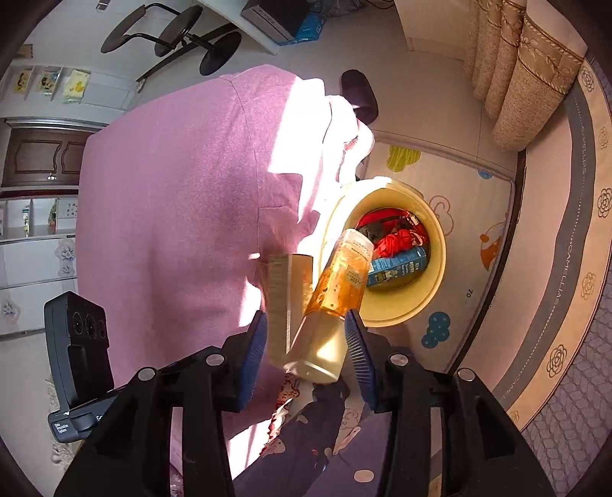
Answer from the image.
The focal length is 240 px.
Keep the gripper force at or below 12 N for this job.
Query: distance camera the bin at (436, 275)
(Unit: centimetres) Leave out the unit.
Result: 38.2
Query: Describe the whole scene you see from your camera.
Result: You are in a room beside a large piece of furniture covered in pink fabric, with sunlight falling across it. A bottle with an orange upper part is by your black gripper fingers, close to a yellow container with red and blue items inside. Around them are a patterned mat, a dark slipper, curtains and white cabinets.
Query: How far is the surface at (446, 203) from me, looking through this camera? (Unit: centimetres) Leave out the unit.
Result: 56.5
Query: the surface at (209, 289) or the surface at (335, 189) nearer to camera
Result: surface at (209, 289)
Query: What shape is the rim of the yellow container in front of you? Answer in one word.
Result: Round
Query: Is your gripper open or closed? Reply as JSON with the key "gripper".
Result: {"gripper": "open"}
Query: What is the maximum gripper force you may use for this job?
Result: The maximum gripper force is 12 N.
